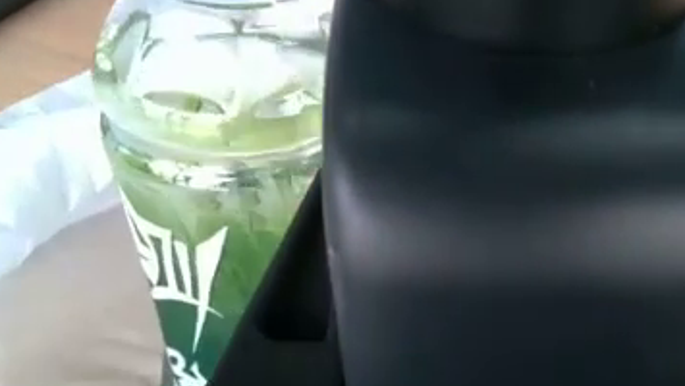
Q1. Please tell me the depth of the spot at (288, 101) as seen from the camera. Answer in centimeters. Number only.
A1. 11.4

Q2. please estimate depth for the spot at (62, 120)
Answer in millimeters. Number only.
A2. 200

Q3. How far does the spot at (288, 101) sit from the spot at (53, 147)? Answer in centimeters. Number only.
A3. 10.5

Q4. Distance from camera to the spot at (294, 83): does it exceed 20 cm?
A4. no

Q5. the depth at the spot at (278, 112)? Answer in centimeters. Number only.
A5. 11.5

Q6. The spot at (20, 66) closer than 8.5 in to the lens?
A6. no

